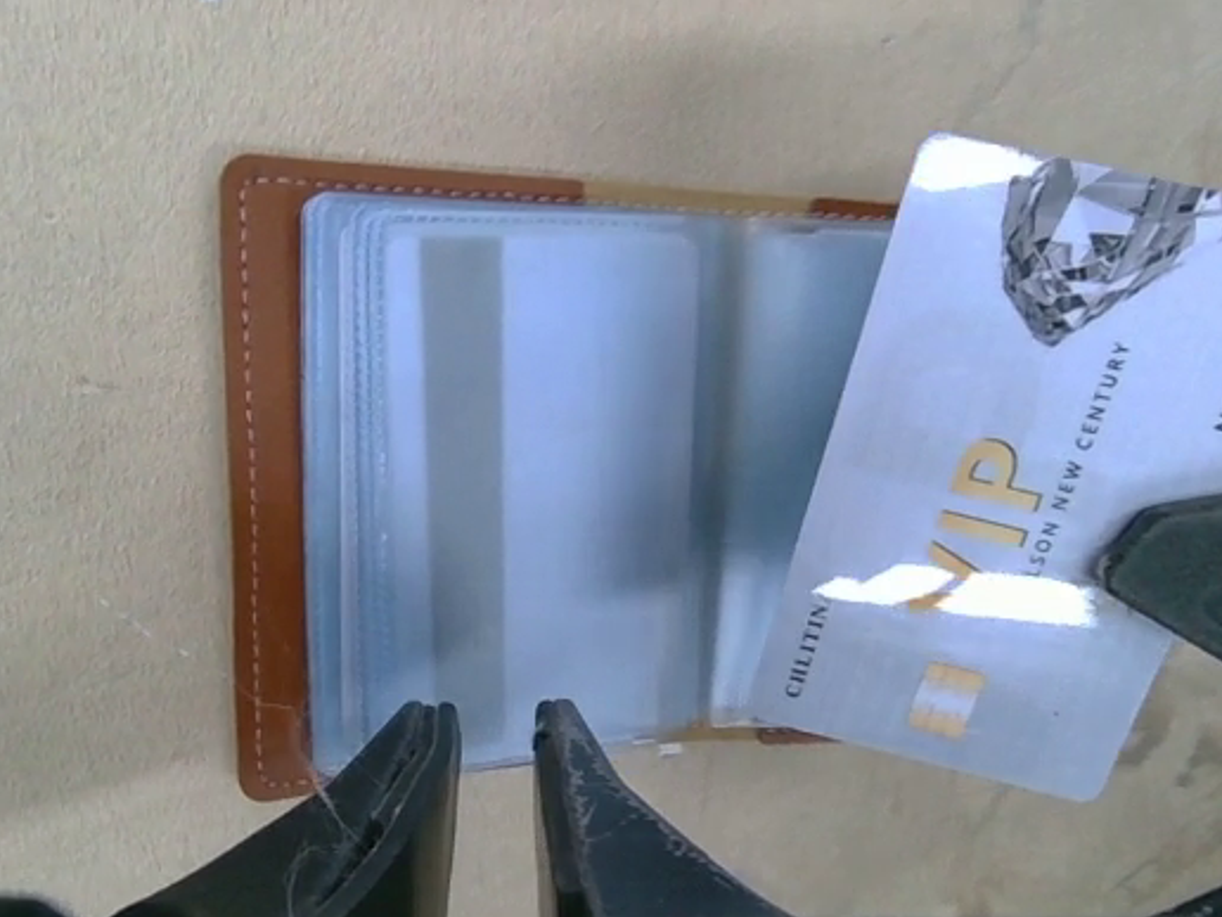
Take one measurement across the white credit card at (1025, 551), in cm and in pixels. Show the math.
Physical size ~ 8.2 cm
Edge pixels: (959, 768), (1141, 177)
Size in pixels = sqrt((1141 - 959)**2 + (768 - 177)**2) = 618 px
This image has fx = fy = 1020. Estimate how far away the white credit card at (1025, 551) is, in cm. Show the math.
Distance from the camera = focal length * physical size / size in pixels = 1020 * 8.2 / 618 = 13.5 cm
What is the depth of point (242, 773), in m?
0.17
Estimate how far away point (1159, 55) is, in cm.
20.8
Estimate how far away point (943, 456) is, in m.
0.14
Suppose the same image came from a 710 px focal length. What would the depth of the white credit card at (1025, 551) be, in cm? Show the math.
Distance from the camera = focal length * physical size / size in pixels = 710 * 8.2 / 618 = 9.4 cm
